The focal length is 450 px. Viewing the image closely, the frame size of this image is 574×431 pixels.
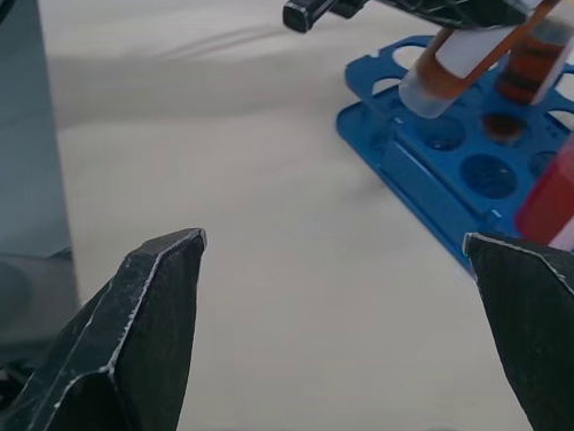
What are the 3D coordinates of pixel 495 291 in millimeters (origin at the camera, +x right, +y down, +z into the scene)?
(42, 15, 89)

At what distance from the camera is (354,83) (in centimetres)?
24.8

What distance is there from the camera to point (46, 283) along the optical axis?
0.399 m

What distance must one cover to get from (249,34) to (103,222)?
175mm

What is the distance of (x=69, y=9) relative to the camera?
1.125ft

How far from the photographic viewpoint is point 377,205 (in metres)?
0.262

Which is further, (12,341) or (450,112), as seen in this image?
(12,341)

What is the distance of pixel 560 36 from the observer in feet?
0.676

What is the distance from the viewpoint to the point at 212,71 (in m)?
0.309

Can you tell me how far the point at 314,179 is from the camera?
10.55 inches

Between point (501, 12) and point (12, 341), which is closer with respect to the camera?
point (501, 12)

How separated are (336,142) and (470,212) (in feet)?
0.318

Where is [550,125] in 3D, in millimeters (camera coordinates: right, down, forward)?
(145, -50, 239)

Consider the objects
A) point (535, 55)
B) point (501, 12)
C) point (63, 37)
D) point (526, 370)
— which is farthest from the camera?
point (63, 37)

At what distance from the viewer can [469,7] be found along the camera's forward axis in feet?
0.553

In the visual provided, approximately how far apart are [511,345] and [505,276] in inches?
0.50

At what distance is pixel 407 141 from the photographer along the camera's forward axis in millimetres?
235

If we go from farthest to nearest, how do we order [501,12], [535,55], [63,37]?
[63,37] → [535,55] → [501,12]

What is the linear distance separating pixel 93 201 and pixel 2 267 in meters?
0.183

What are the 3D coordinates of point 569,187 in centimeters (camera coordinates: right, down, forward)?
(10.8, -1.1, 16.7)

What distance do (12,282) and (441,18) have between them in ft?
1.239

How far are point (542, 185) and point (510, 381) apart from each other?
122mm

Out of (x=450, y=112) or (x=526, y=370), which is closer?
(x=526, y=370)
